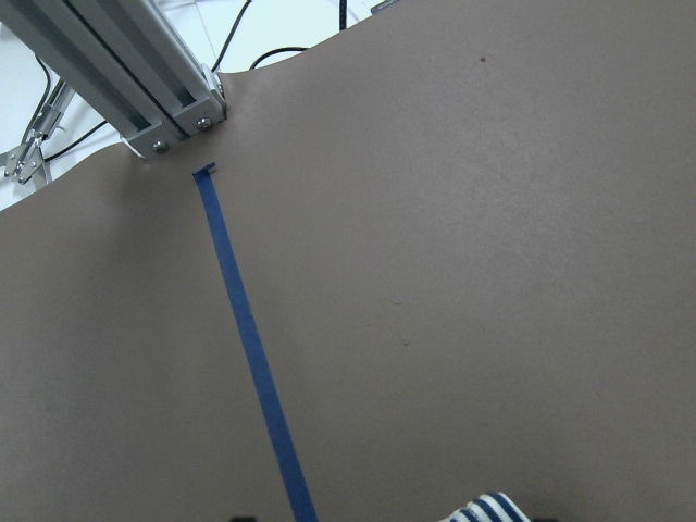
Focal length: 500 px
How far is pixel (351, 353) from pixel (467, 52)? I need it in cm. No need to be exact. 20 cm
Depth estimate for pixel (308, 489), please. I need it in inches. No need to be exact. 9 in
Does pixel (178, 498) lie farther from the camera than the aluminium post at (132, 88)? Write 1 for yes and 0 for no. 0
